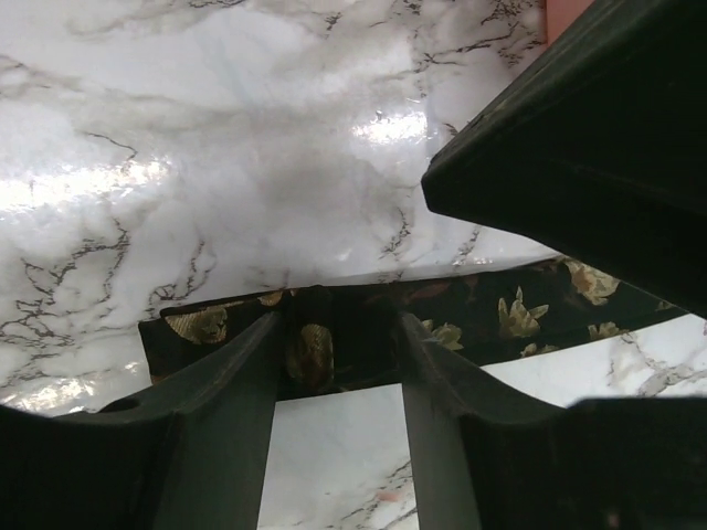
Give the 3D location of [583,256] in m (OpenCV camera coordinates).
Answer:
(0.049, -0.003, 0.093)

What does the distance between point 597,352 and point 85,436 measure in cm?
24.3

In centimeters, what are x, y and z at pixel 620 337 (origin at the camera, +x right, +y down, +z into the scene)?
(14.4, 3.7, 23.4)

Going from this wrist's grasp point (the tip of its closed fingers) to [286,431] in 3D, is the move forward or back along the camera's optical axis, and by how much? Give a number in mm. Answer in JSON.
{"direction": "forward", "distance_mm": 21}

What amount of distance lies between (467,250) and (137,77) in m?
0.14

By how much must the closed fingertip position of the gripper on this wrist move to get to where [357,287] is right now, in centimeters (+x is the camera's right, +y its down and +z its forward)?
(0.7, -1.2, 1.5)

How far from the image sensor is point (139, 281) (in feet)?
0.47

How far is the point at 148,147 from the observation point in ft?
0.46

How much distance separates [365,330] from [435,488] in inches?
3.39

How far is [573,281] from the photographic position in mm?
202

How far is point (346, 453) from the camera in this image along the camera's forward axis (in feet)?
0.59

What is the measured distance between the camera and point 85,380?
0.14 m

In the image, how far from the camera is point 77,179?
0.13 metres

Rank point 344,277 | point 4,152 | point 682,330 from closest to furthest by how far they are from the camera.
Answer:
1. point 4,152
2. point 344,277
3. point 682,330

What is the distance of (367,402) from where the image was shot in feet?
0.60

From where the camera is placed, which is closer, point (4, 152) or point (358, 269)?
point (4, 152)

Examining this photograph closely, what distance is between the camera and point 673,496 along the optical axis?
0.03 m

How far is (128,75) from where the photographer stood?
13.5 centimetres

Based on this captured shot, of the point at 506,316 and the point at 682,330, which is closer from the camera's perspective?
the point at 506,316

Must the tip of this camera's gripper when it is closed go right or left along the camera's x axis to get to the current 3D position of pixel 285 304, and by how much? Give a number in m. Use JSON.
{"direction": "left", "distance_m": 0.019}

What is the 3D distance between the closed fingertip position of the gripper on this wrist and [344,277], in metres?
0.03

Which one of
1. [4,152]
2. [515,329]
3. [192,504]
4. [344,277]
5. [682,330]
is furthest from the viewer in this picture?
[682,330]

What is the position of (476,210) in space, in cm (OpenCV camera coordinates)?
(3.0, -1.5, 10.6)

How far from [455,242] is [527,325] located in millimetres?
50

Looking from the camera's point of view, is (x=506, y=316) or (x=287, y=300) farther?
(x=506, y=316)

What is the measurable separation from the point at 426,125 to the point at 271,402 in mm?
122

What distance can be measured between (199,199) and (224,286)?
0.104ft
